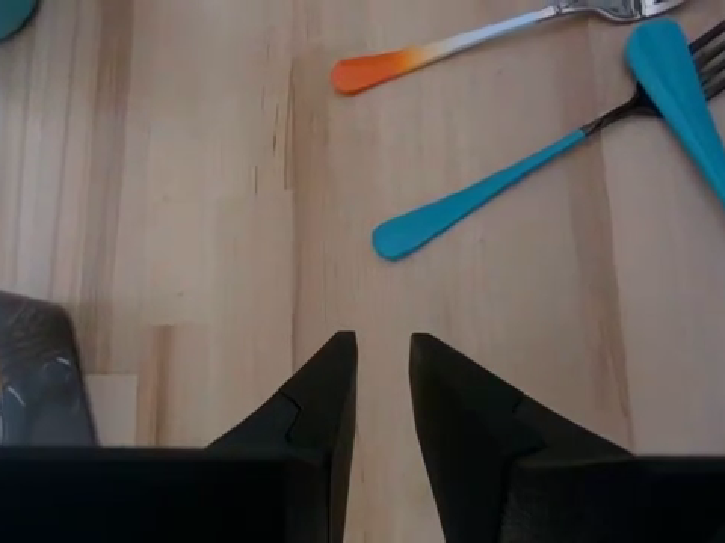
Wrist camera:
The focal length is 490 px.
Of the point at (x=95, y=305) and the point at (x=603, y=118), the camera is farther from the point at (x=95, y=305).
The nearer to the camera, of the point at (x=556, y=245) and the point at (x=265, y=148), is the point at (x=556, y=245).
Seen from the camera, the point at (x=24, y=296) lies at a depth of 268 millimeters.
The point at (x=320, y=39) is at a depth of 252 millimeters.
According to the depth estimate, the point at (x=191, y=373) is 246 millimeters from the camera.
